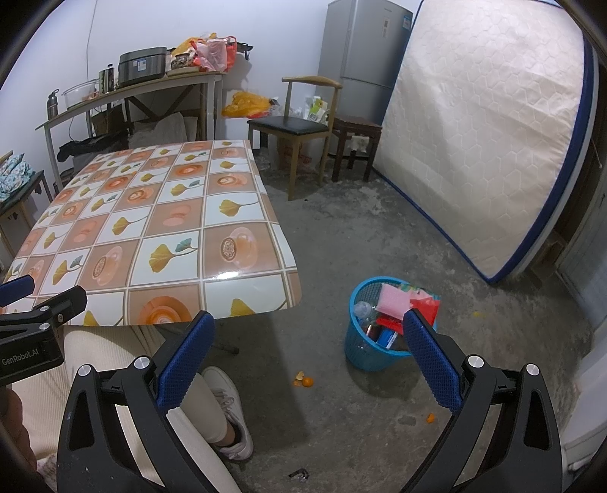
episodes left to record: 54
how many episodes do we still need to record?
There are 54 episodes left to record.

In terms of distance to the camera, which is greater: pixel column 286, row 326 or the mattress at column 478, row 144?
mattress at column 478, row 144

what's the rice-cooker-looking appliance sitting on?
the side table against the wall

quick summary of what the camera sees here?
A room with a concrete floor, a table with a tiled fruit-and-leaf pattern, a blue bin with trash in it, a chair, a fridge and a mattress propped up on its side, with black and blue gripper jaws in front.

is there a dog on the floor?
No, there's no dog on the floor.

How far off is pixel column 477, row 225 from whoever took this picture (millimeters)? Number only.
1025

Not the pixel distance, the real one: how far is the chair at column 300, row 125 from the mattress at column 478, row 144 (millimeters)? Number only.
1020

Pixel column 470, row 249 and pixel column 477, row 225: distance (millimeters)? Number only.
144

